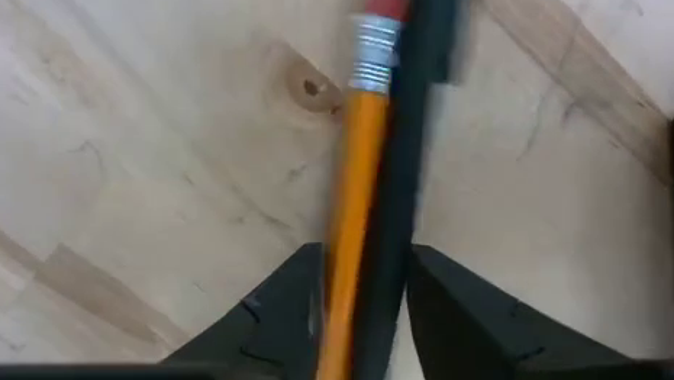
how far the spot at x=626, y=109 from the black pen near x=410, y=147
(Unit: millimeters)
Approximately 48 mm.

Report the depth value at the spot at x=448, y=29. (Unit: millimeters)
About 92 mm from the camera.

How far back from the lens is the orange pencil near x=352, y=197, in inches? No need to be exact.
It's roughly 4 in from the lens.

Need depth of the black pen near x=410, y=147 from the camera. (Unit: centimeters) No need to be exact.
Depth: 9 cm.

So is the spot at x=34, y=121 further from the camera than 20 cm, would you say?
no

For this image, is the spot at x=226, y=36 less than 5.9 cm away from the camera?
no

